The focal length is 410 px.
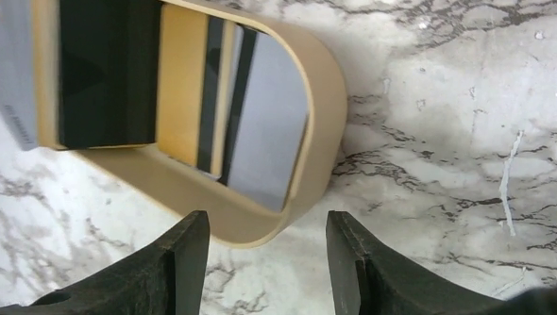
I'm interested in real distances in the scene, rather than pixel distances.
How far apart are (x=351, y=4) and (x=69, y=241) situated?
30.6cm

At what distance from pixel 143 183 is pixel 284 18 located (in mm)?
119

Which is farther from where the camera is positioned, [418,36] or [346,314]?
[418,36]

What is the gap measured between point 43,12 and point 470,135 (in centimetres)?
21.0

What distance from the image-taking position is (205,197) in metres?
0.220

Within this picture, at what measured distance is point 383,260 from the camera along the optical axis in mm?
93

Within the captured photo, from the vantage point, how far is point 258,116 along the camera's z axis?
20.9 centimetres

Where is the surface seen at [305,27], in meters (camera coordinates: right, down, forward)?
(0.013, -0.062, 0.196)

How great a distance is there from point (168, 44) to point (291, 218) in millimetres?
126

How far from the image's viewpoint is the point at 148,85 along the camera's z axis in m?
0.240

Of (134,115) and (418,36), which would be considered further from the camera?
(134,115)

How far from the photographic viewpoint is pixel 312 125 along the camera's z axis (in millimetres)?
153

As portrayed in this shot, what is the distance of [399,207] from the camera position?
0.187m

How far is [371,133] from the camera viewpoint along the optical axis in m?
0.188

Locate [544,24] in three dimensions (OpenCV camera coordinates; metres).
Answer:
(0.096, -0.048, 0.145)

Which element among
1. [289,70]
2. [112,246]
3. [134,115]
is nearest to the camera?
[289,70]

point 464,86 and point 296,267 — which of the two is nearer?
point 464,86

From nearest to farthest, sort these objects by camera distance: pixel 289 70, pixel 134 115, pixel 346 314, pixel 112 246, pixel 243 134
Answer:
1. pixel 346 314
2. pixel 289 70
3. pixel 243 134
4. pixel 134 115
5. pixel 112 246

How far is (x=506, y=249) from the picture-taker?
0.544 feet

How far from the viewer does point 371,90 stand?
0.184 m

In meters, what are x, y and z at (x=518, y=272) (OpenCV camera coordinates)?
(0.100, 0.048, 0.165)

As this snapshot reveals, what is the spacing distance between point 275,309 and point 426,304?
192 mm

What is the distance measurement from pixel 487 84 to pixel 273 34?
8.6cm
